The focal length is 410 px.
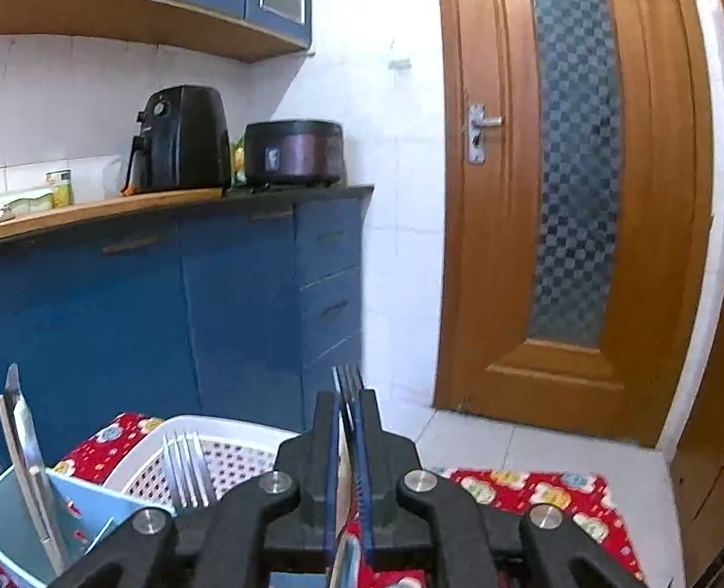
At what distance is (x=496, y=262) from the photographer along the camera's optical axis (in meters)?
1.238

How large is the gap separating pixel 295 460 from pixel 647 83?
1348 mm

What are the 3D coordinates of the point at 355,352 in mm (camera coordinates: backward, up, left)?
(-1508, -215, 24)

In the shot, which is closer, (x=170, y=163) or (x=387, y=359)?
(x=170, y=163)

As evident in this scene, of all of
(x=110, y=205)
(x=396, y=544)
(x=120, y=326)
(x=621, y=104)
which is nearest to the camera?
(x=396, y=544)

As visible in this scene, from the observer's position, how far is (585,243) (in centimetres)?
110.7

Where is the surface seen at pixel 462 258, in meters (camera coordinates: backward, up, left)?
(-1.282, 0.113, -0.321)

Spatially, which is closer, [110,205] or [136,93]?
[110,205]

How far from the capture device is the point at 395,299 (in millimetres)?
1460

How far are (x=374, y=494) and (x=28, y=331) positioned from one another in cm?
64.1

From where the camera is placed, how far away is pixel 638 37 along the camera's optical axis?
0.837m

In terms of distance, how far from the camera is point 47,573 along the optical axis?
14.8cm

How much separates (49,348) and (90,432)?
179 millimetres

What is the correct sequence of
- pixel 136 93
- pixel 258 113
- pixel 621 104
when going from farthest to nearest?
1. pixel 258 113
2. pixel 136 93
3. pixel 621 104

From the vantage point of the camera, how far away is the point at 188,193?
0.729 metres

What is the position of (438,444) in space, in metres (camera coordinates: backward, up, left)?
(-1.280, -0.497, -0.256)

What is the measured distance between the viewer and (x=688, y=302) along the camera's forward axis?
97.4 centimetres

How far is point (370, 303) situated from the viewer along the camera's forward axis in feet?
4.939

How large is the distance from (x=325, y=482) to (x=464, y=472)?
1.128 feet

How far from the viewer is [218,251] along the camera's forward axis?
2.739 feet

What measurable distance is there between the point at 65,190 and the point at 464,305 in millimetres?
1245

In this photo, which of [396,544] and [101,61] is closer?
[396,544]
